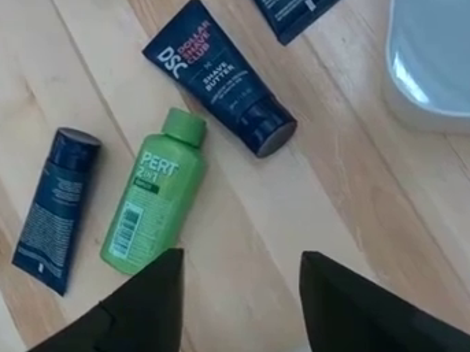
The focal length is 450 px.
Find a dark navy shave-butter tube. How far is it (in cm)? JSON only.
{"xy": [50, 236], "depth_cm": 28.0}
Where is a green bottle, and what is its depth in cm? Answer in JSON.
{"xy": [167, 171], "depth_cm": 24.7}
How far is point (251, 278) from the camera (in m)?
0.26
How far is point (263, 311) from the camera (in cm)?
25.6
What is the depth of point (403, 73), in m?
0.23
